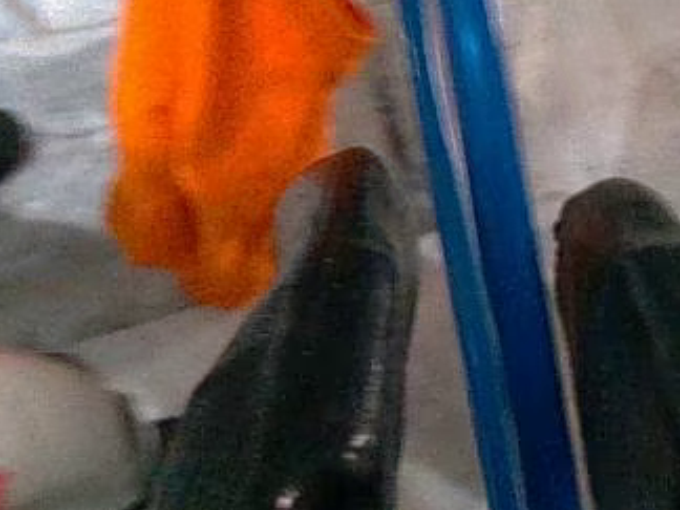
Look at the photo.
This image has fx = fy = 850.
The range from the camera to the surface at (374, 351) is 6.7 centimetres.
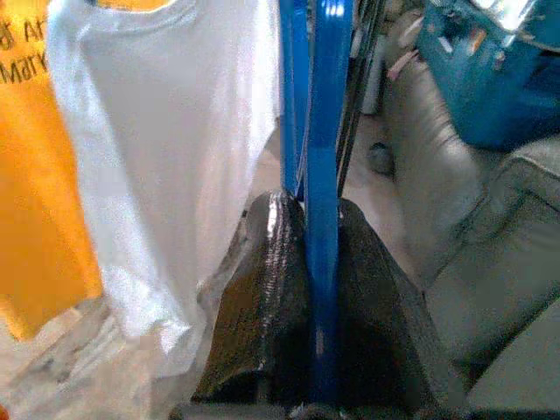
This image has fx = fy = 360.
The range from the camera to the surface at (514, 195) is 57.0 centimetres.
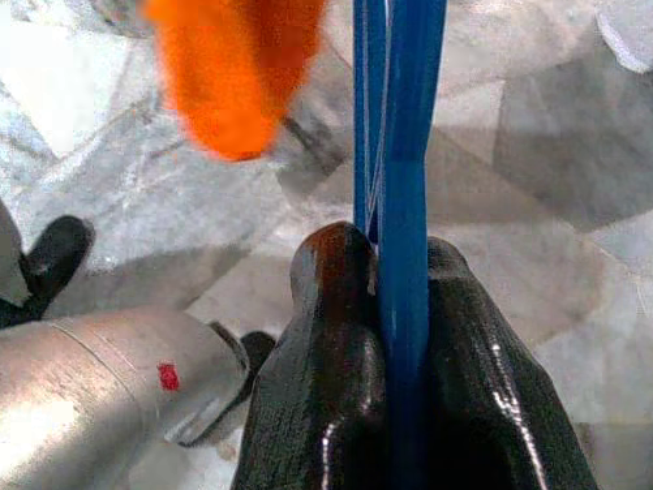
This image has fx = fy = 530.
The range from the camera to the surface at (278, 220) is 80.5 centimetres.
